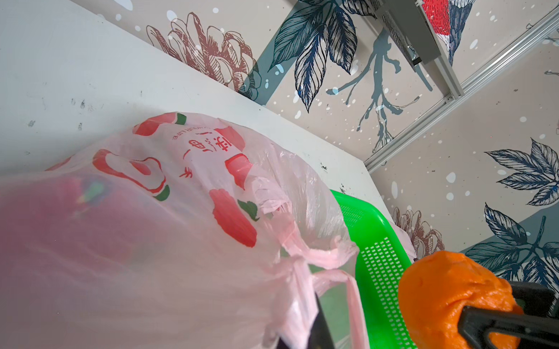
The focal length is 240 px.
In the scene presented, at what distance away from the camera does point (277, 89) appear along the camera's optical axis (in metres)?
0.663

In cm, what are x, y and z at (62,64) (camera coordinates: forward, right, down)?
(34.9, -29.0, -13.9)

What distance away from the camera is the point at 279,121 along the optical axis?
0.693 m

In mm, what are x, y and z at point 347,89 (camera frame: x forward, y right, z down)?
(721, 214, -248)

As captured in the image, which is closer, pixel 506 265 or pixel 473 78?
pixel 506 265

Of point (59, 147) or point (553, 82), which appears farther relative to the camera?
point (553, 82)

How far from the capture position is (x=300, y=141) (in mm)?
706

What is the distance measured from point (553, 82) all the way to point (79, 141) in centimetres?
109.2

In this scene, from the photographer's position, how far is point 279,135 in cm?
64.0

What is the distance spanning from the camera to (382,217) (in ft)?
1.734

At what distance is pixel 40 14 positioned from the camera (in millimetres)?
369

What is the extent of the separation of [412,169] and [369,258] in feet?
1.682

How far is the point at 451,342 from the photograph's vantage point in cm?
14.4

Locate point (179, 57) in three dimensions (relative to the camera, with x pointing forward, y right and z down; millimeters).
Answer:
(543, -216, -242)

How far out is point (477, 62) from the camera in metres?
0.727

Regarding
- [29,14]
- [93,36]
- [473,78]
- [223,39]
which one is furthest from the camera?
[473,78]

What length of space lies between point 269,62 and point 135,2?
0.923 feet

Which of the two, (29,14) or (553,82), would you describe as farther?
(553,82)

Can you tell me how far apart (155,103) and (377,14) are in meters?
0.414

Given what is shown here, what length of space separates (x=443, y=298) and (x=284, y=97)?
61.6 centimetres

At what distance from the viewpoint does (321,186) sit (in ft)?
1.043

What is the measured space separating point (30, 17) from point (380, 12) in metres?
0.528

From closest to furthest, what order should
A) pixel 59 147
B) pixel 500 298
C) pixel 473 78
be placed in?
pixel 500 298, pixel 59 147, pixel 473 78
